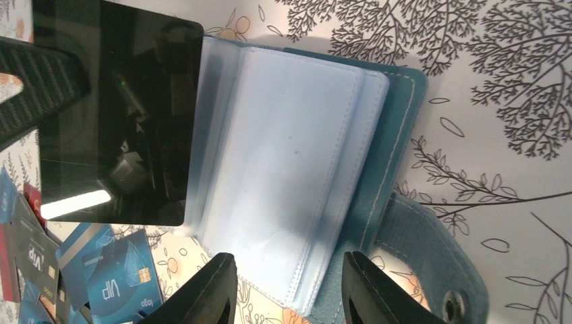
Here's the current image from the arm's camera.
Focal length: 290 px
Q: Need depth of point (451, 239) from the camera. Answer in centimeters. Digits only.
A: 9.4
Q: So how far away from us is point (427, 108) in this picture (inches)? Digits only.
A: 3.8
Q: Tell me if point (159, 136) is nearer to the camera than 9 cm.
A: Nope.
